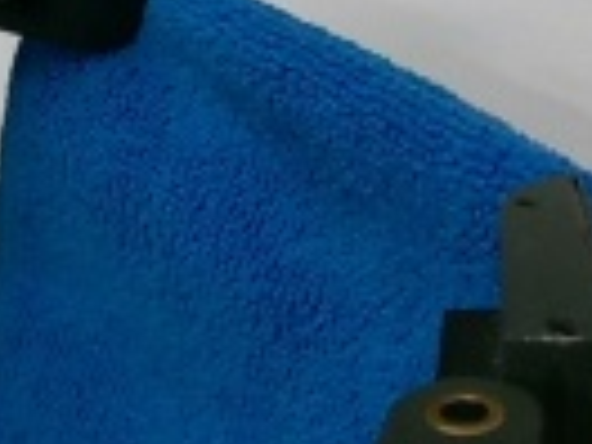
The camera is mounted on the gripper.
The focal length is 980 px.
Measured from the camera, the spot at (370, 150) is 127 millimetres away.
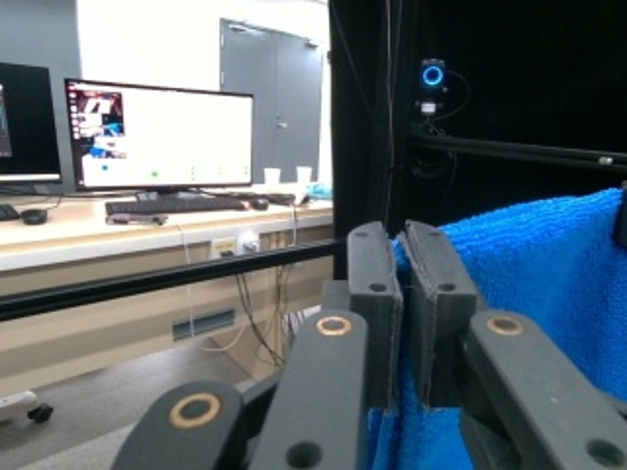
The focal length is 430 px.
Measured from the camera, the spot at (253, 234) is 1453 millimetres away.
